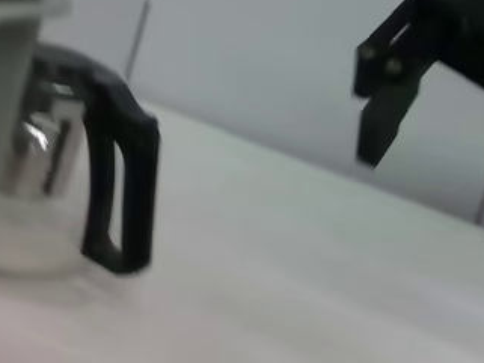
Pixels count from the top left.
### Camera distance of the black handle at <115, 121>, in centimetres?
49.6 centimetres

